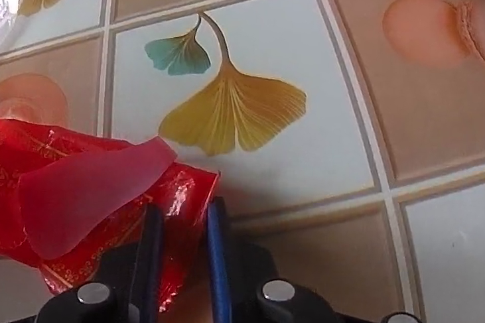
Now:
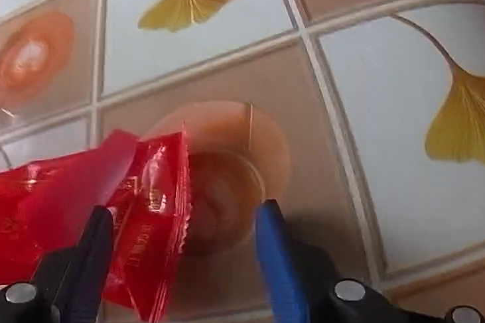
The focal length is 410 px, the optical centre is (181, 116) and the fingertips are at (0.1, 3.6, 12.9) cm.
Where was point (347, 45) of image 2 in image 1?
[438, 226]
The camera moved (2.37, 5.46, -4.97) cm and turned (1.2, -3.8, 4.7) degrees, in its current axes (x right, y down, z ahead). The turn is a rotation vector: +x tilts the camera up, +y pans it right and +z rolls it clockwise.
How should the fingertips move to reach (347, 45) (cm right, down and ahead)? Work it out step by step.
Match in image 1: (438, 226)
Lens distortion: too large to triangulate
Depth by eye ~ 14.7 cm
Right of the camera ~ 6.4 cm
Down from the camera ~ -2.7 cm
Offset = (right, down, depth) - fingertips = (6.4, -2.7, 14.7) - (0.1, 3.6, 12.9) = (6.3, -6.3, 1.8) cm
Between the fingers? no
